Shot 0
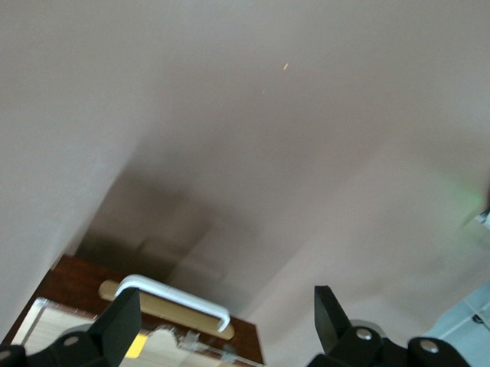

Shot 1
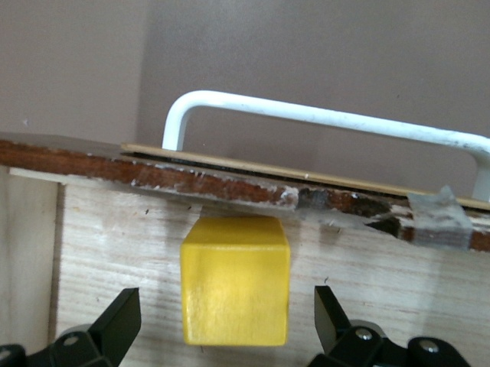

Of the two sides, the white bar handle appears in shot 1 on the right.
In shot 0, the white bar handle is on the left.
